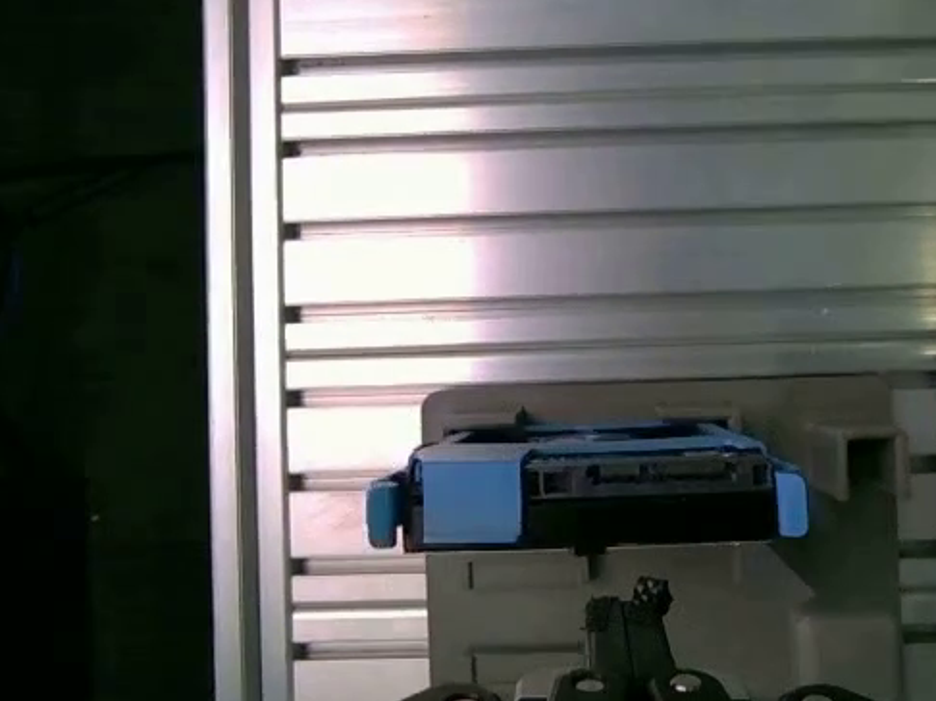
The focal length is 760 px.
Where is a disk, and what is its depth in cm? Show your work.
Pixel: (588, 493)
Edge pixels: (366, 491), (803, 485)
Size in the image = √((803 − 366)² + (491 − 485)²) = 437 px
True size ≈ 11.2 cm
Distance from the camera = focal length × true size / size in the image = 760 × 11.2 / 437 = 19.5 cm
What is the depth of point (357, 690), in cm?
35.3
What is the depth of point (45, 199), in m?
1.120
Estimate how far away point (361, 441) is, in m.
0.358
